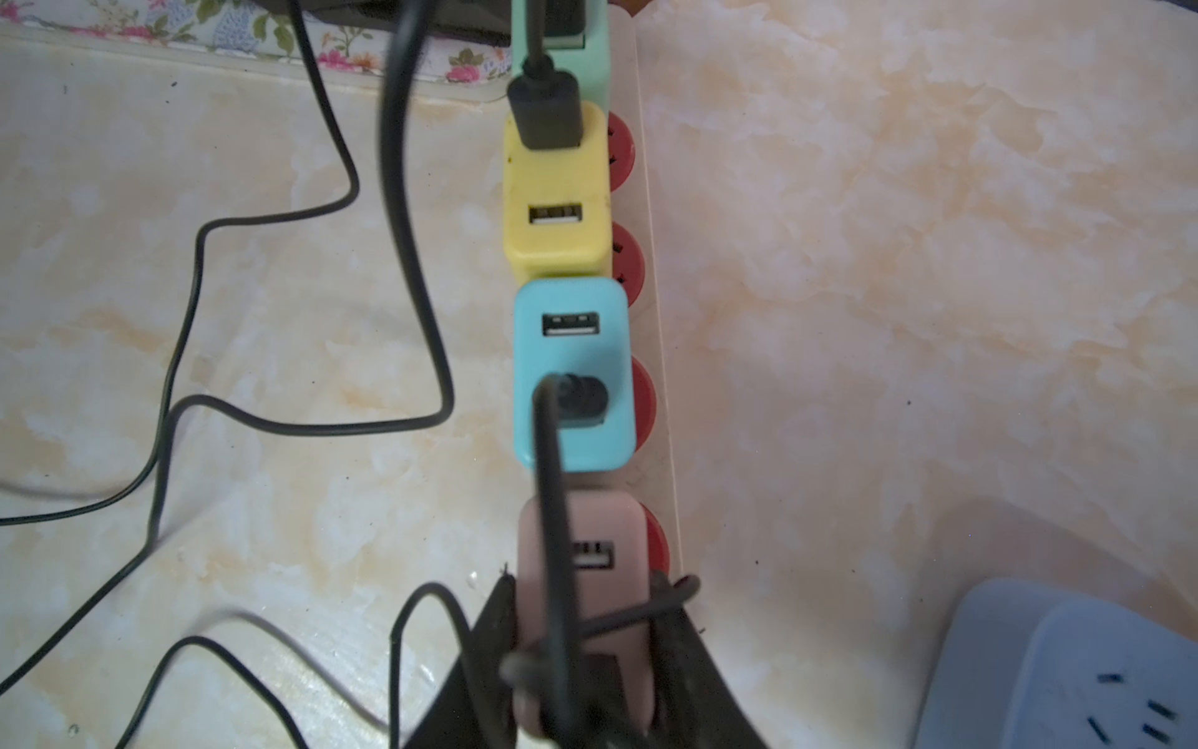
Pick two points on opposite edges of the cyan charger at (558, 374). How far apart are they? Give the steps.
Real span ≈ 2.5 cm
Opposite edges: (513, 376), (630, 372)
Span in the image = √((630 - 513)² + (376 - 372)²) = 117 px
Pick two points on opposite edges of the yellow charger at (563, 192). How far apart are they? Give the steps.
Real span ≈ 2.5 cm
Opposite edges: (503, 195), (609, 190)
Span in the image = √((609 - 503)² + (195 - 190)²) = 106 px
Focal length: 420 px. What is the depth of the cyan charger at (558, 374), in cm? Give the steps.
Distance from the camera = focal length × real span / span in the image = 420 × 2.5 / 117 = 9.0 cm
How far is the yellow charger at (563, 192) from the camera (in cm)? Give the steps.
Distance from the camera = focal length × real span / span in the image = 420 × 2.5 / 106 = 9.9 cm
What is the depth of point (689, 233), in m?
0.186
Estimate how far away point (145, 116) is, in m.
0.196
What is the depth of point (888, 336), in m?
0.177
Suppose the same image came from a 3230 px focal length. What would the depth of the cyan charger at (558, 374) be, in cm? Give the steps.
Distance from the camera = focal length × real span / span in the image = 3230 × 2.5 / 117 = 69.0 cm
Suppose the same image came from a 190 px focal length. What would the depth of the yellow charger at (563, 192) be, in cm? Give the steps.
Distance from the camera = focal length × real span / span in the image = 190 × 2.5 / 106 = 4.5 cm
